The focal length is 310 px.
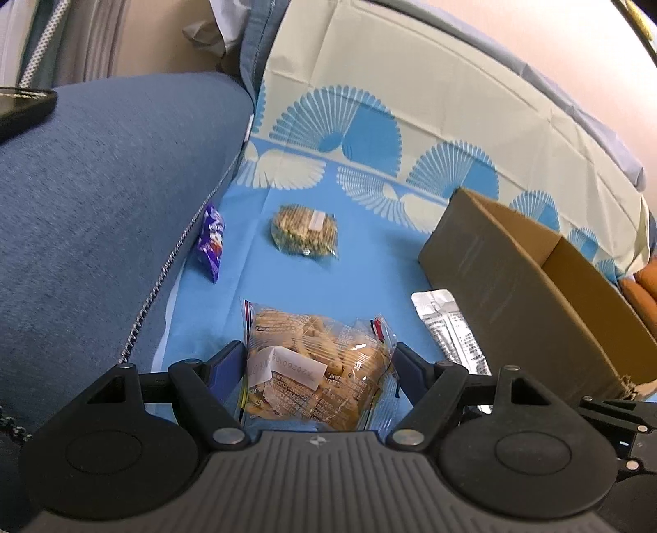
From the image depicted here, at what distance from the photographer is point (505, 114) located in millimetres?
575

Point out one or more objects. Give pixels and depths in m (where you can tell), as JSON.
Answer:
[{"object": "silver sachet", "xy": [452, 328], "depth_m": 0.189}, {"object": "round seeded cake pack", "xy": [306, 232], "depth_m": 0.353}, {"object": "purple candy wrapper", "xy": [212, 242], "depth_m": 0.288}, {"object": "dark phone", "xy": [25, 107]}]

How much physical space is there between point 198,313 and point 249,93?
1.461ft

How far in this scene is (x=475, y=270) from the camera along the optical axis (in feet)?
1.036

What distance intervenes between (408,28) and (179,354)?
2.353 ft

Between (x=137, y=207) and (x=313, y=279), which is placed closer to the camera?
(x=137, y=207)

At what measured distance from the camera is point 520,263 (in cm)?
24.8

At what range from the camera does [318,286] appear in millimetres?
326

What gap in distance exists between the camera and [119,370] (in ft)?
0.262

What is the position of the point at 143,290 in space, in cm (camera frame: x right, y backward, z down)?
(-11.6, -17.5, 1.1)

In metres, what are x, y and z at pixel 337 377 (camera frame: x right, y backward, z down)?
(0.007, -0.123, 0.044)

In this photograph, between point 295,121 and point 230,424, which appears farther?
point 295,121

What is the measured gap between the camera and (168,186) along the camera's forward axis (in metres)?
0.191

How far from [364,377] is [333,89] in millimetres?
576

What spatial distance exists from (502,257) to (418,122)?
431mm

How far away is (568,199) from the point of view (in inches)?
27.06

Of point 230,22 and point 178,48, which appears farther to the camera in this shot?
point 178,48

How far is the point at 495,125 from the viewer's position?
0.587 metres
